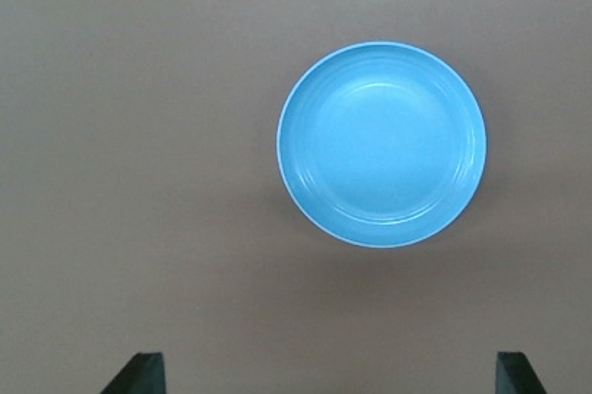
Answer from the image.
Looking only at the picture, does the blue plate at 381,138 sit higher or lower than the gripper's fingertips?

Higher

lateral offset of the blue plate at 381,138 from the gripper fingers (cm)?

2.3 centimetres to the right

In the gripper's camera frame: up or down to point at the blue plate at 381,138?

Up

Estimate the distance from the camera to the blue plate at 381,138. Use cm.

54.6 centimetres

